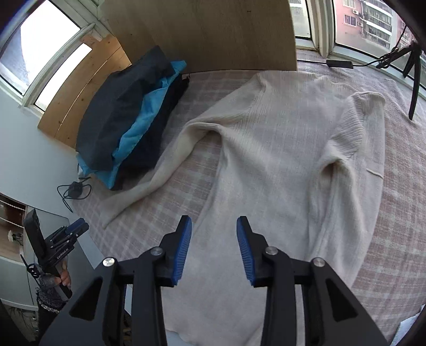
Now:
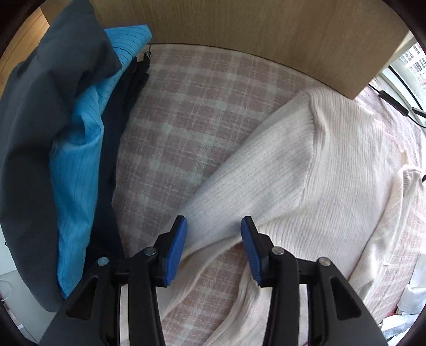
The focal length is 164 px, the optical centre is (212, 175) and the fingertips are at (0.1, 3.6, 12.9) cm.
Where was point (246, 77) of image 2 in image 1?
[231, 78]
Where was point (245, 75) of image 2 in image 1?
[231, 78]
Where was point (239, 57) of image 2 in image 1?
[229, 71]
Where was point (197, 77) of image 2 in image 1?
[208, 83]
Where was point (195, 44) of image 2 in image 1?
[208, 70]
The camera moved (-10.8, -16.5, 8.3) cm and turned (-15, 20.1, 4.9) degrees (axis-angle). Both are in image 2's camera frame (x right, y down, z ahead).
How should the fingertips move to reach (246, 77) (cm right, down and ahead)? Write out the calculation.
Match in image 1: (231, 78)
Lens distortion: significant, but it mostly cancels in the depth
Without the rotation = (231, 78) rotated by (15, -20.1, -4.9) degrees = (157, 3)
Disparity in x = 157 − 246 = -89 px
Pixels from centre = 157 − 212 = -55 px
Depth = (focal length × move right − pixels from centre × move ahead) ÷ disparity = (164 × (-10.8) − (-55) × 8.3) ÷ (-89) = (-1771.2 − (-456.5)) ÷ (-89) = -1314.7 ÷ (-89) = 14.8 cm
Right of the camera ≈ 3.6 cm
Down from the camera ≈ -10.4 cm
From the fingertips = (right, down, depth) − fingertips = (3.6, -10.4, 14.8) − (0.1, 3.6, 12.9) = (3.5, -14.0, 1.9) cm
Would the fingertips close on that exact spot? no
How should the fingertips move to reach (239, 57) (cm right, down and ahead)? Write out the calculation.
Match in image 1: (229, 71)
Lens distortion: significant, but it mostly cancels in the depth
Without the rotation = (229, 71) rotated by (15, -20.1, -4.9) degrees = (153, -9)
Disparity in x = 153 − 239 = -86 px
Pixels from centre = 153 − 212 = -59 px
Depth = (focal length × move right − pixels from centre × move ahead) ÷ disparity = (164 × (-10.8) − (-59) × 8.3) ÷ (-86) = (-1771.2 − (-489.7)) ÷ (-86) = -1281.5 ÷ (-86) = 14.9 cm
Right of the camera ≈ 3.1 cm
Down from the camera ≈ -13.4 cm
From the fingertips = (right, down, depth) − fingertips = (3.1, -13.4, 14.9) − (0.1, 3.6, 12.9) = (3.0, -17.0, 2.0) cm
Would the fingertips close on that exact spot? no
